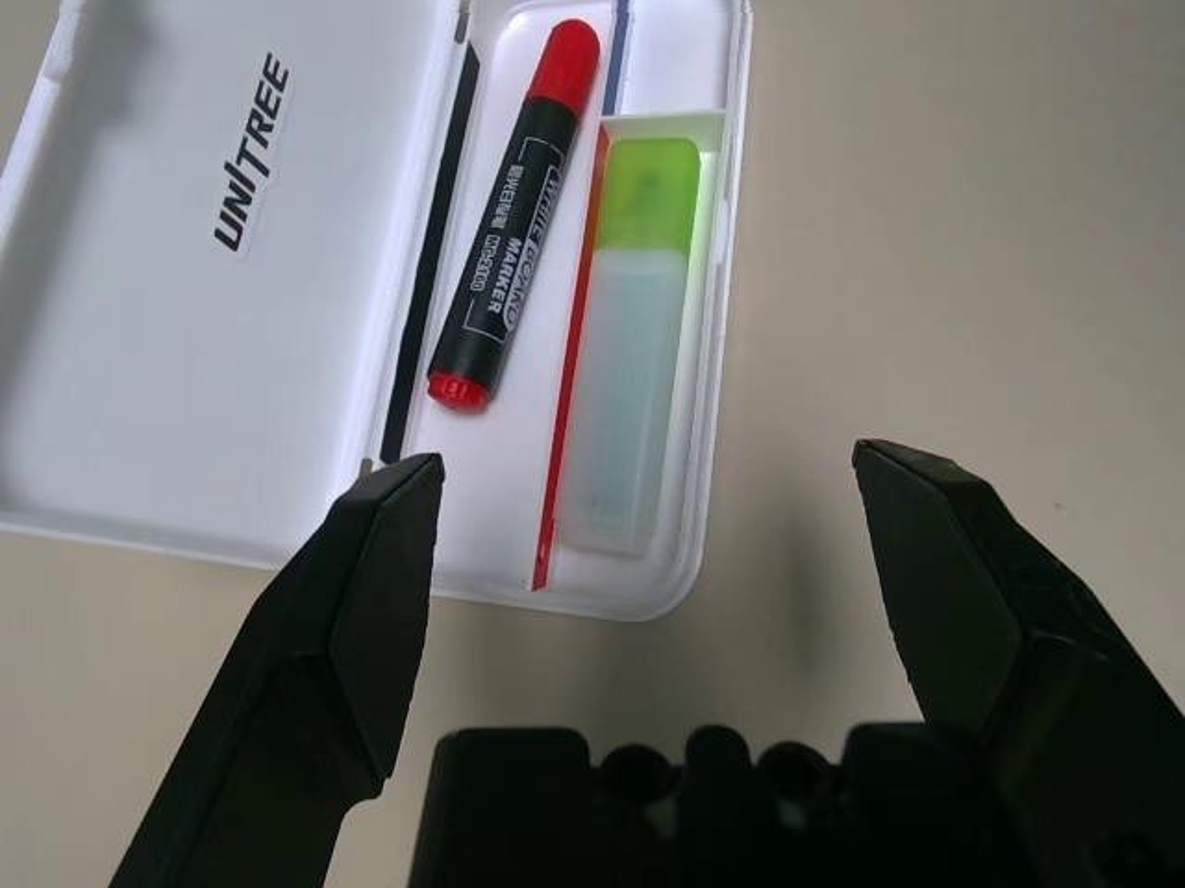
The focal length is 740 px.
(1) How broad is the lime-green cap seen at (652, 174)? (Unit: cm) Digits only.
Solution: 2.6
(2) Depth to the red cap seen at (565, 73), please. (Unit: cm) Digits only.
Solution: 21.5
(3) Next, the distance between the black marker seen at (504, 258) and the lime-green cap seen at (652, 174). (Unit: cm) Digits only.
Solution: 4.7
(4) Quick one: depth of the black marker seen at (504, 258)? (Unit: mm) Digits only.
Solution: 200
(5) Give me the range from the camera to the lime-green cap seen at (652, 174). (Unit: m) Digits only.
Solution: 0.200
